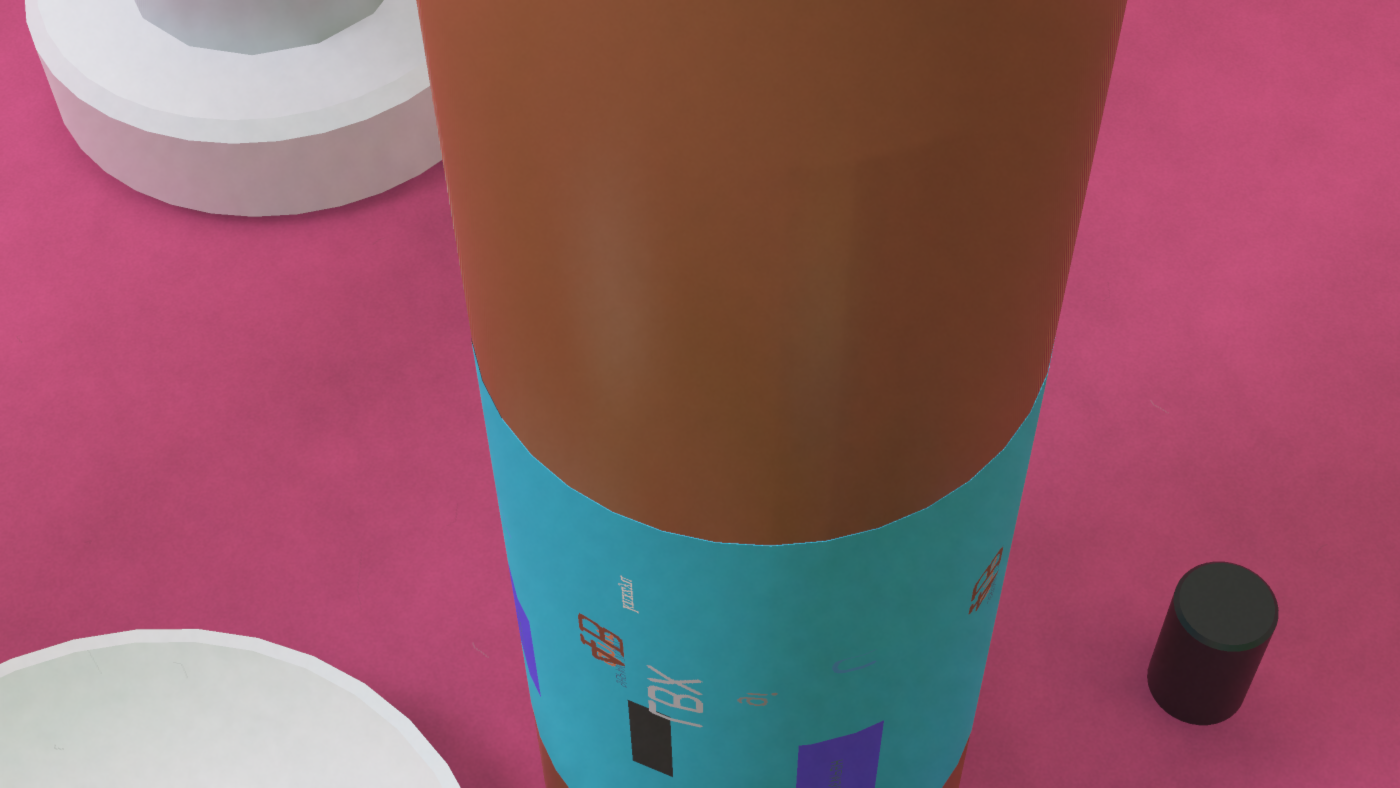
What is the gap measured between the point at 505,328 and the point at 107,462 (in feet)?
0.782

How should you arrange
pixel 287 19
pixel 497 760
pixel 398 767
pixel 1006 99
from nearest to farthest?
pixel 1006 99
pixel 398 767
pixel 497 760
pixel 287 19

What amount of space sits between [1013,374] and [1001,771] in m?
0.177

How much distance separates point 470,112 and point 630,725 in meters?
0.133

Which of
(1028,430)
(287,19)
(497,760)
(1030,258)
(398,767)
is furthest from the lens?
(287,19)

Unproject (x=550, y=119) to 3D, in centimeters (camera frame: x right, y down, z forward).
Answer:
(-1.6, -3.0, 22.5)

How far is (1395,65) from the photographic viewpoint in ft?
1.808

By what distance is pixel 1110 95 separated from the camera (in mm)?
546

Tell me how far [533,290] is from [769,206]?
0.139ft

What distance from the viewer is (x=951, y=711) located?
0.355 m

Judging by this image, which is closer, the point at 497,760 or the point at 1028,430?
the point at 1028,430

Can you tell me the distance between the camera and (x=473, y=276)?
10.78 inches

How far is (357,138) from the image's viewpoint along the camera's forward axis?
0.504 m

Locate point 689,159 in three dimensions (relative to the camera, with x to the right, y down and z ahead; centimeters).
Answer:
(-0.1, -2.5, 22.0)

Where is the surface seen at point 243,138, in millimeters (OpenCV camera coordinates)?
(-111, -62, 496)

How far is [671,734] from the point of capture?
0.334 meters

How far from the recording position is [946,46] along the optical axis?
0.217m

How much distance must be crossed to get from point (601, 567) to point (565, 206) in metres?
0.080

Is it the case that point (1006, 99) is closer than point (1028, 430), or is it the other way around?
point (1006, 99)

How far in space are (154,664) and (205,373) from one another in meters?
0.098

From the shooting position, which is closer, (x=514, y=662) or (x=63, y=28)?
(x=514, y=662)

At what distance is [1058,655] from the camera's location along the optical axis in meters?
0.446

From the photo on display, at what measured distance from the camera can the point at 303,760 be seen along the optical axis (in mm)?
416
